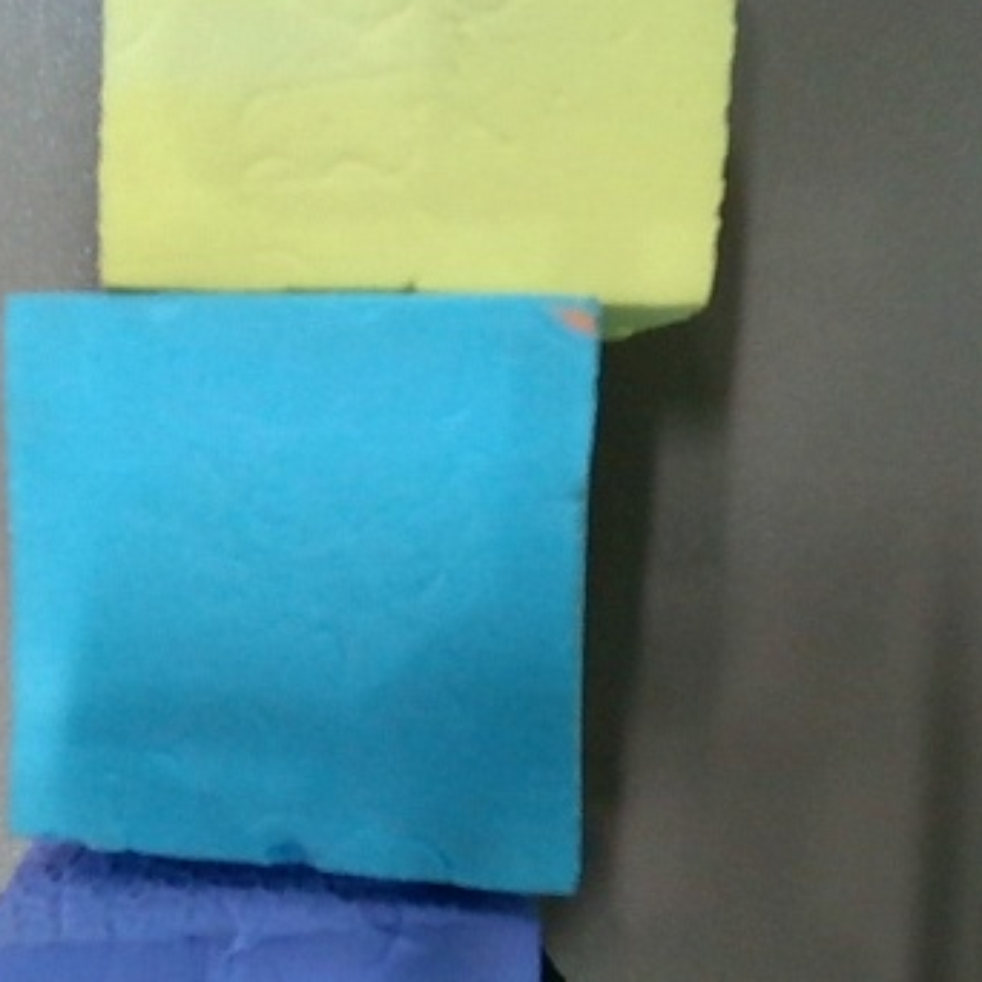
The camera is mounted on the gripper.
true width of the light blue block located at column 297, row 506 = 58 mm.
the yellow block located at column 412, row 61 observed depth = 109 mm.
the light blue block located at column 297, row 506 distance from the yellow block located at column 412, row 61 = 45 mm.
